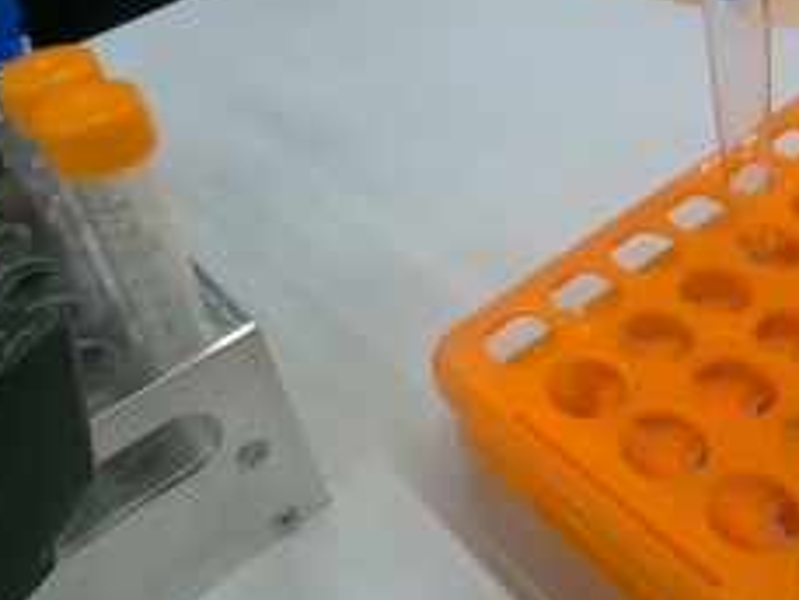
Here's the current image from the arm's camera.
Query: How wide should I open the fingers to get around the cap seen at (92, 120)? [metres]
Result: 0.020 m
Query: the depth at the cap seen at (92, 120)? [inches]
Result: 5.4 in
